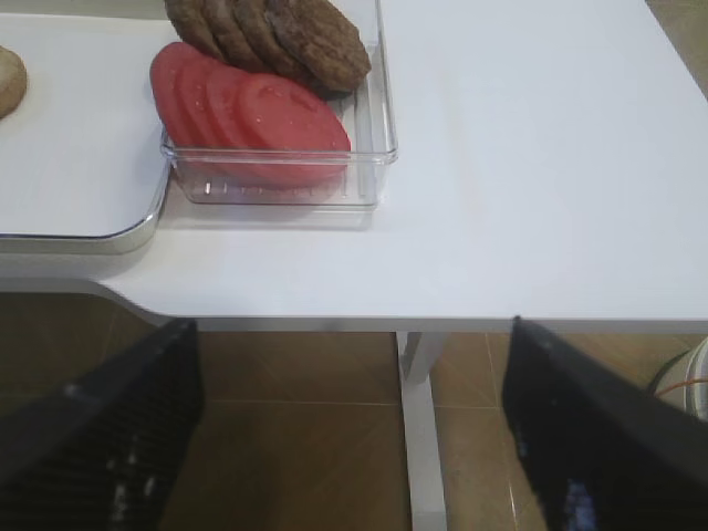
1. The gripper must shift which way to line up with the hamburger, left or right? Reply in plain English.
To bring the tool in line with the hamburger, nudge it left.
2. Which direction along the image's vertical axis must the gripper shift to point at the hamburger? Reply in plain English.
The gripper, to aim squarely at the hamburger, must move in the image up.
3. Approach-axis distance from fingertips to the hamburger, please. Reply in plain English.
Measured along the approach axis, the fingertips are short of the hamburger by 27.5 centimeters.
